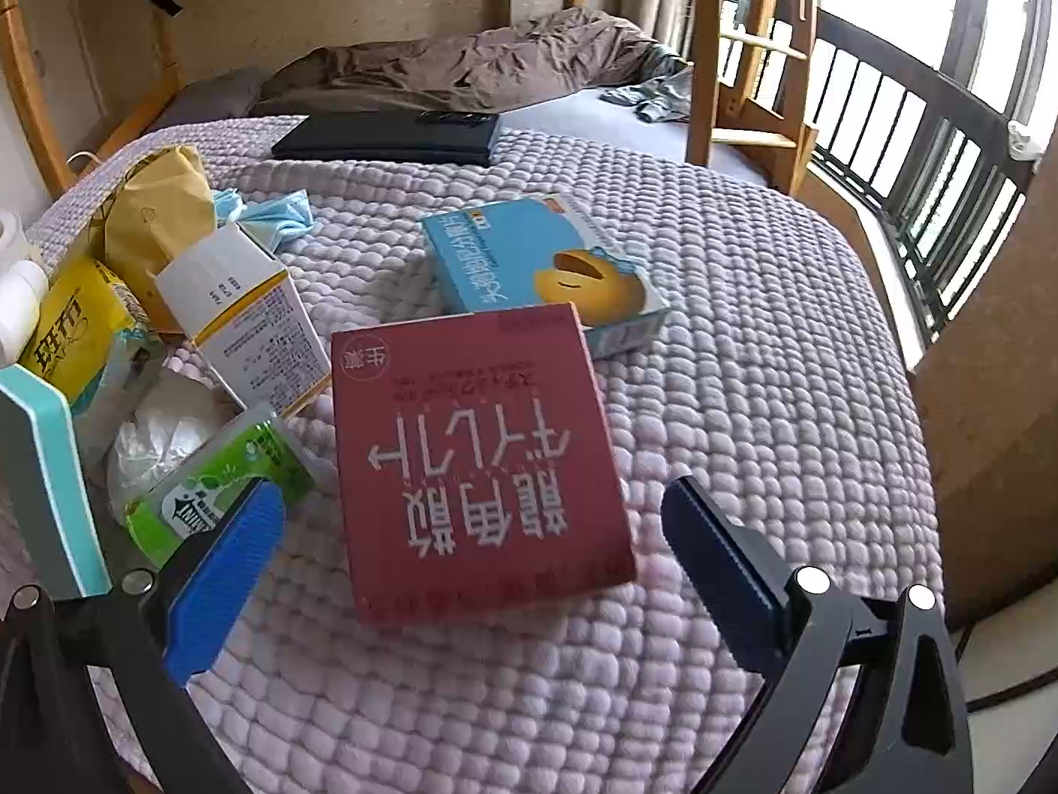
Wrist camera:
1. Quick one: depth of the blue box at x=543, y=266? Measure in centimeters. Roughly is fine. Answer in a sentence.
The blue box at x=543, y=266 has a depth from the camera of 19 centimeters.
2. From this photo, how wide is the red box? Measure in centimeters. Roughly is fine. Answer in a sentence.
The width across the red box works out to 8 centimeters.
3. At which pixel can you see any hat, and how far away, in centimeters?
I can't see the hat here.
